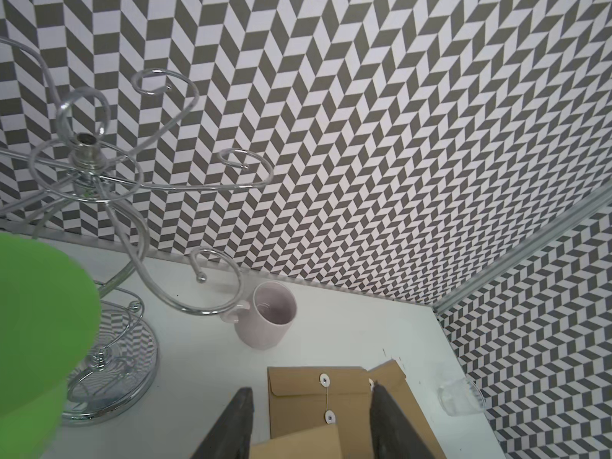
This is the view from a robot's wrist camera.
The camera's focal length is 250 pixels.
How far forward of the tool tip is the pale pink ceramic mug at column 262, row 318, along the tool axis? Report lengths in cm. approx. 29.0 cm
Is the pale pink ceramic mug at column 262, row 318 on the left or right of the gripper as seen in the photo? left
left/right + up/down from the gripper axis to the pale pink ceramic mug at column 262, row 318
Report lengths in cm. left 6.4 cm; down 22.3 cm
